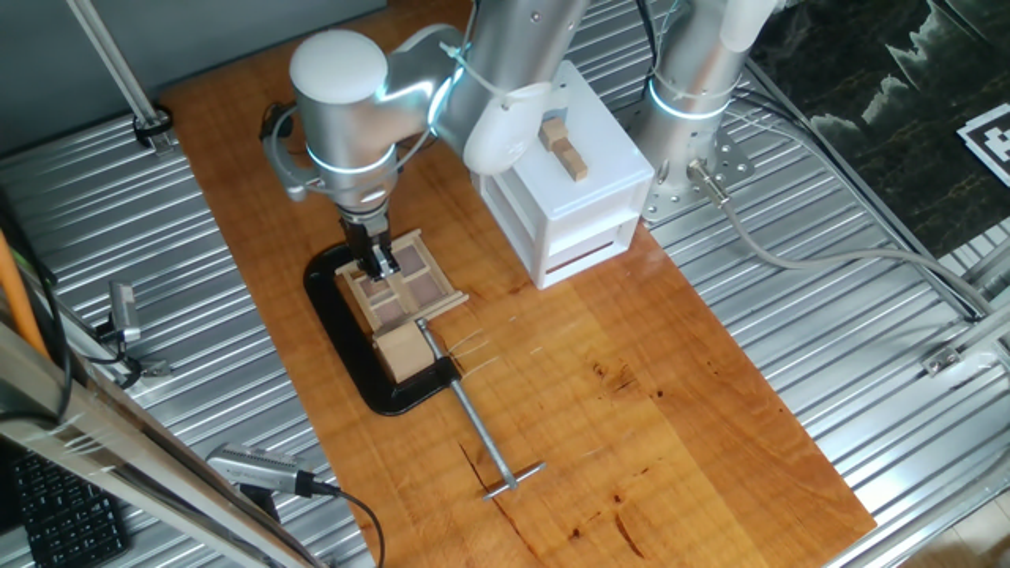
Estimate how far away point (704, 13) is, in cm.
93.0
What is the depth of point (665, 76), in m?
1.05
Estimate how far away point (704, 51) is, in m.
0.97
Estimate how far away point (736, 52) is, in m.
0.98
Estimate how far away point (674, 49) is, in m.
1.01
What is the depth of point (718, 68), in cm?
99.7
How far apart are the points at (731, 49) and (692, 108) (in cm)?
11.6
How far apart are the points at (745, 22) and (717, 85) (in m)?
0.12
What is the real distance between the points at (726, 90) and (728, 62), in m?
0.07
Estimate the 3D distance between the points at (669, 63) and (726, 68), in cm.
7.8
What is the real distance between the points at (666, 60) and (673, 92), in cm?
4.8
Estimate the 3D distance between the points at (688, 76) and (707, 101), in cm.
5.7
